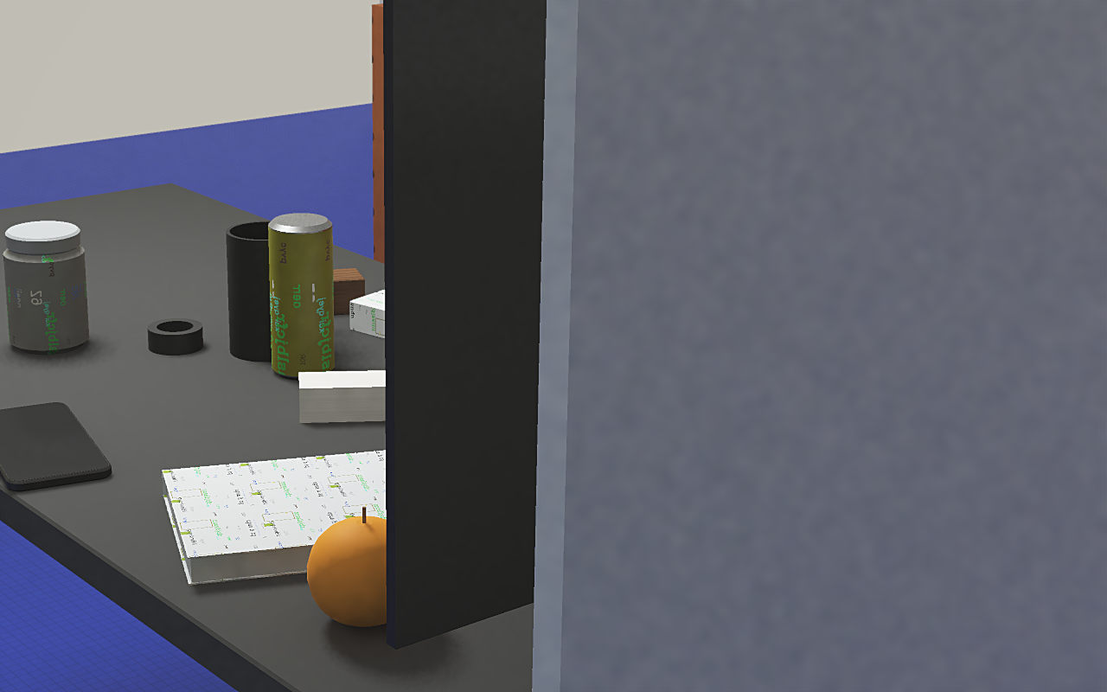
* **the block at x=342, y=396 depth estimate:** 151 centimeters
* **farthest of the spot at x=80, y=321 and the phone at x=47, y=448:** the spot at x=80, y=321
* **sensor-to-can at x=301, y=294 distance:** 158 centimeters
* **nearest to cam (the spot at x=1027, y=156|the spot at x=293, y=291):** the spot at x=1027, y=156
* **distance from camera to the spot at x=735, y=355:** 91 centimeters
